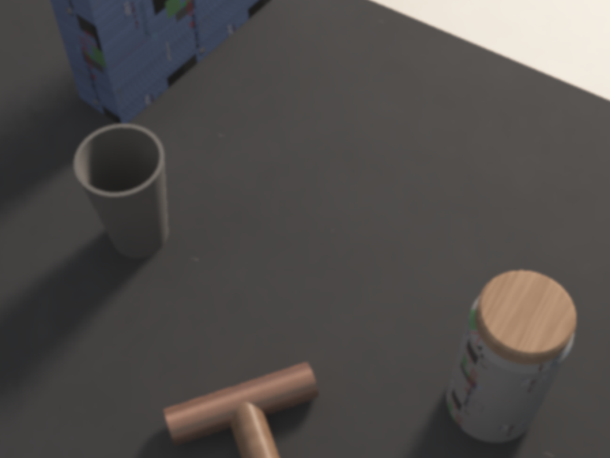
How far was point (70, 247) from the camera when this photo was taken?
78.4 cm

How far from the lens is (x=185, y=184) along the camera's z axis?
81.8cm

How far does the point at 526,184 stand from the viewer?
81.6 centimetres

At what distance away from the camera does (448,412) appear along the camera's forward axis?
706mm

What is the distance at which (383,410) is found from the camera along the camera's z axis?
70.6 centimetres

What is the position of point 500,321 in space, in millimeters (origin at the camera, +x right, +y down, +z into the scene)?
(119, 56, 584)

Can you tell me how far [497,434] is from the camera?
0.67 metres

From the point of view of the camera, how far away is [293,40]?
90.9cm

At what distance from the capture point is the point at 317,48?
2.962 feet

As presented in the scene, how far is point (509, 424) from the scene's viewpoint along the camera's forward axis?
658 millimetres
